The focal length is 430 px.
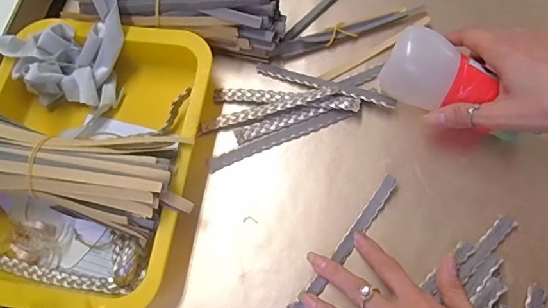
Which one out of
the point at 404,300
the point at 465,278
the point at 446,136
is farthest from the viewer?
the point at 446,136

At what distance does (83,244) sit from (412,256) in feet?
0.914

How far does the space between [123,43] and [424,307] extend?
0.341 m

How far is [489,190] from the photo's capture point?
37.4 centimetres

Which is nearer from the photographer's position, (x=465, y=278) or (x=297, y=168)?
(x=465, y=278)

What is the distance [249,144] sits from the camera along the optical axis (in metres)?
0.399

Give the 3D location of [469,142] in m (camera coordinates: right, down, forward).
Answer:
(0.176, -0.011, 0.385)

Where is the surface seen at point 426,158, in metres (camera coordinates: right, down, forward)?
(0.137, 0.004, 0.386)

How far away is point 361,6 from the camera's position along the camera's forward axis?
1.469 feet

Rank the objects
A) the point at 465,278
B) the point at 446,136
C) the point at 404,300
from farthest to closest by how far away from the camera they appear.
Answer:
the point at 446,136 → the point at 465,278 → the point at 404,300

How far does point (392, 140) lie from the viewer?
39.5cm

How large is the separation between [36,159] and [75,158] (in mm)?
28

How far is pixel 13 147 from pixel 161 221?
12.6 cm

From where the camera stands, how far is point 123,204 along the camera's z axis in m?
0.328

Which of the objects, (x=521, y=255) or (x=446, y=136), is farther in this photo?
(x=446, y=136)

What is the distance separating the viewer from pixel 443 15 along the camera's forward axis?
44.0 cm

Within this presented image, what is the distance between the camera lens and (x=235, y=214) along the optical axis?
0.379 metres

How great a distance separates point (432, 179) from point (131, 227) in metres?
0.256

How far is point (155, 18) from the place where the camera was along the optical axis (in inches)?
16.18

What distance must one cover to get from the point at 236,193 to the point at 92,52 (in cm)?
19.2

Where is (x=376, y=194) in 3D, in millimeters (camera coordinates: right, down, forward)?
(88, 35, 370)

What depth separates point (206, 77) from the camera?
0.380m
